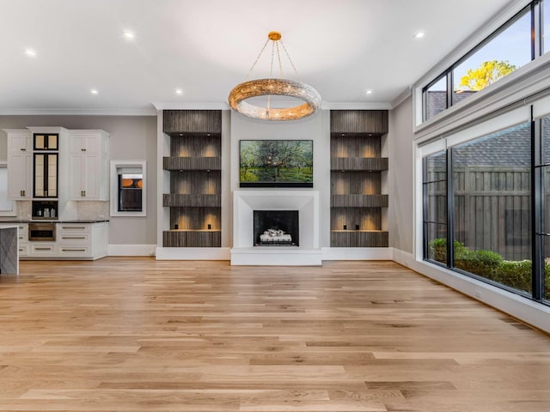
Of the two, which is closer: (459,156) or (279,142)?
(459,156)

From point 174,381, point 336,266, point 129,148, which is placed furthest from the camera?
point 129,148

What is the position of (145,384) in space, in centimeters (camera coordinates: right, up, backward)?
(-79, -110, -191)

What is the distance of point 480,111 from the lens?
11.9 feet

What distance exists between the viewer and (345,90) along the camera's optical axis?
5.75m

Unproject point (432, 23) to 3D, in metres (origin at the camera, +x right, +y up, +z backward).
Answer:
(1.83, 2.12, -3.62)

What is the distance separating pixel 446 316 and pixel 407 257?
266 centimetres

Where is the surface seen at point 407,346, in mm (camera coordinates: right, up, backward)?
(1046, -1107, -2453)

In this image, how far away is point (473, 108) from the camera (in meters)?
3.76

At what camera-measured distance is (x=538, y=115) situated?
2.87 m

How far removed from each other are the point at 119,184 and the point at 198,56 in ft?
12.8

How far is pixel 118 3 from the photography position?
10.8 ft

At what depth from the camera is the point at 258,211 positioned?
6.50 m

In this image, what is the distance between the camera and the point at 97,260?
637cm

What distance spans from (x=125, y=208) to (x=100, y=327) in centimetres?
460

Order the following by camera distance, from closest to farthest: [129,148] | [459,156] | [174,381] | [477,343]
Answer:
[174,381], [477,343], [459,156], [129,148]

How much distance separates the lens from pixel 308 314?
319 centimetres

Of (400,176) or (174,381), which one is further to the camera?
(400,176)

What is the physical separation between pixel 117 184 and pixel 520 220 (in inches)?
281

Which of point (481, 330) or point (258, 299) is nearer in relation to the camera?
point (481, 330)

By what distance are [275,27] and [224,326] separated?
3359 millimetres

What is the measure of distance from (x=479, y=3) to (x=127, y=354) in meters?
4.66

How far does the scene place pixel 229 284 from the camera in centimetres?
447
